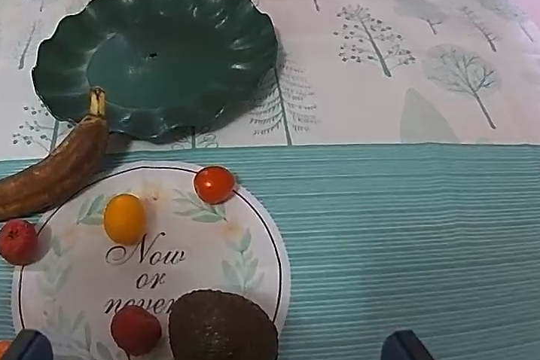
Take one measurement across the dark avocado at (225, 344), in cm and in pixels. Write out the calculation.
True span ≈ 6.2 cm
Opposite edges: (169, 344), (278, 344)
Apparent span = 278 − 169 = 109 px
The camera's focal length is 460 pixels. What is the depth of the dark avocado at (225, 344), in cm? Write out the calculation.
Depth = focal length × true span ÷ apparent span = 460 × 6.2 ÷ 109 = 26.2 cm
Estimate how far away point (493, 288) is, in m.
0.30
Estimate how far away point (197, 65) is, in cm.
43.4
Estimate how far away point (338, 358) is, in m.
0.28
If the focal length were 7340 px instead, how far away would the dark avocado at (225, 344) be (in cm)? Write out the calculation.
Depth = focal length × true span ÷ apparent span = 7340 × 6.2 ÷ 109 = 417.5 cm
